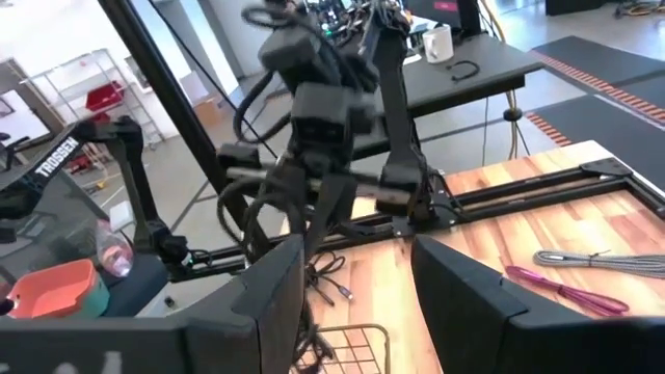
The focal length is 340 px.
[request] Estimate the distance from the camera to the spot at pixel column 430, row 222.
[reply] 27.2 in
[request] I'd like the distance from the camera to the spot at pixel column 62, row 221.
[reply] 63.3 in
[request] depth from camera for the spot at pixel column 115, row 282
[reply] 61.1 in
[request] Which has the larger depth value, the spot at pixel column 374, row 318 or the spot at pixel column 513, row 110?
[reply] the spot at pixel column 513, row 110
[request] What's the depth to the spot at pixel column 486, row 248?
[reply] 24.1 in
